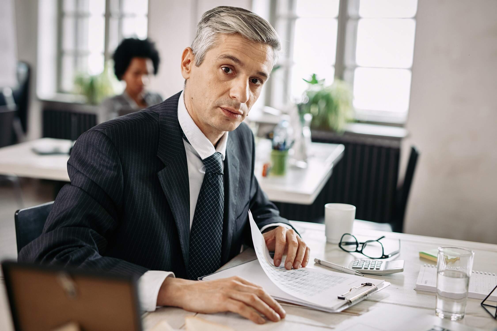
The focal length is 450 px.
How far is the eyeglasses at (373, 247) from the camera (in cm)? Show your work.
Opposite edges: (338, 244), (399, 248)
Actual size ≈ 20.2 cm
Apparent size = √((399 - 338)² + (248 - 244)²) = 61 px
Depth = focal length × actual size / apparent size = 450 × 20.2 / 61 = 149.0 cm
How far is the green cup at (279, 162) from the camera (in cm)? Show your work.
Opposite edges: (279, 150), (279, 175)
Actual size ≈ 15.2 cm
Apparent size = 175 - 150 = 25 px
Depth = focal length × actual size / apparent size = 450 × 15.2 / 25 = 273.6 cm
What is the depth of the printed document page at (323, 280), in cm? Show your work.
Opposite edges: (248, 212), (390, 284)
Actual size ≈ 39.9 cm
Apparent size = √((390 - 248)² + (284 - 212)²) = 159 px
Depth = focal length × actual size / apparent size = 450 × 39.9 / 159 = 112.9 cm
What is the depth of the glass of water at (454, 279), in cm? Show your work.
Opposite edges: (456, 247), (450, 319)
Actual size ≈ 16.0 cm
Apparent size = √((456 - 450)² + (319 - 247)²) = 72 px
Depth = focal length × actual size / apparent size = 450 × 16.0 / 72 = 100.0 cm
